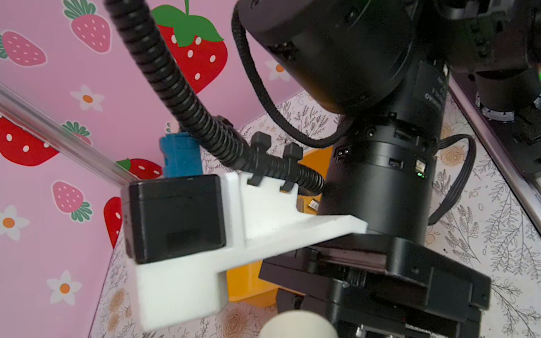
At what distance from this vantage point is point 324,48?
5.05 inches

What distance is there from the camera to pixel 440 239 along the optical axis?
351mm

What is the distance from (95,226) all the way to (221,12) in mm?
516

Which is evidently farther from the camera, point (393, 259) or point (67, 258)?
point (67, 258)

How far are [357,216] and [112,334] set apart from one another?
1.975 ft

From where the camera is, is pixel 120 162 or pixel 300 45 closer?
pixel 300 45

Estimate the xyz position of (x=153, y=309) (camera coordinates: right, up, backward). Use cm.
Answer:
(-3.6, -4.2, -11.0)

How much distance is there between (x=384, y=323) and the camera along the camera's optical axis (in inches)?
5.61

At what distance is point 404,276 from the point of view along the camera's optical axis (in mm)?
115

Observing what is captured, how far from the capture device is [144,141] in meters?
0.823

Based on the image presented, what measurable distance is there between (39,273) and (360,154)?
70.3 centimetres

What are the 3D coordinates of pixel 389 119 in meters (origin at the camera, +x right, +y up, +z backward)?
(0.060, 0.023, -0.163)

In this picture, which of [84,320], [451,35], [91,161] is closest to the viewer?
[451,35]

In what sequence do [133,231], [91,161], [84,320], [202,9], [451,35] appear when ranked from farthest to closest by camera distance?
[91,161] > [84,320] > [202,9] > [451,35] > [133,231]

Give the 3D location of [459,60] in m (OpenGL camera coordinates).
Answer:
(0.109, 0.058, -0.185)

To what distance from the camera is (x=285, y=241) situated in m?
0.127

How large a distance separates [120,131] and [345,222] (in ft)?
2.502

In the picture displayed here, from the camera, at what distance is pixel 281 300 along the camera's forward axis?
168 mm

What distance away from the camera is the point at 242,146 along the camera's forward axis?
5.54 inches

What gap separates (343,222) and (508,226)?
27.8 cm

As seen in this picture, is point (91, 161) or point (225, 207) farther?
point (91, 161)

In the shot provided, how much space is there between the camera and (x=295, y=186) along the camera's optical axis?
0.156 m

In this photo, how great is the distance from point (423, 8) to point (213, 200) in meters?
0.139
